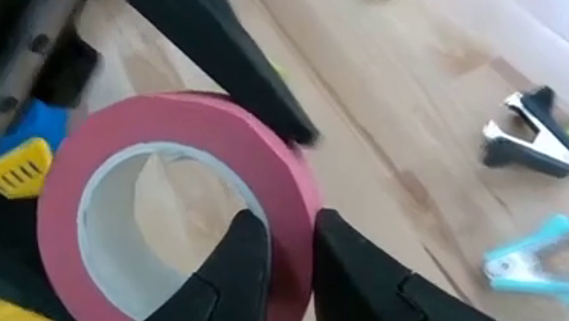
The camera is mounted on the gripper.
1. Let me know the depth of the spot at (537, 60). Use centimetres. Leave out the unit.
37.3
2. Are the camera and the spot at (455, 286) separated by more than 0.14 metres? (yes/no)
yes
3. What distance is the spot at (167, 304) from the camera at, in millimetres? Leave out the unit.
66
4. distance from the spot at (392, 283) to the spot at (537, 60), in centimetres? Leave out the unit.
35.5
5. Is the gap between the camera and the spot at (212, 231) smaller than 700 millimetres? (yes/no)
yes
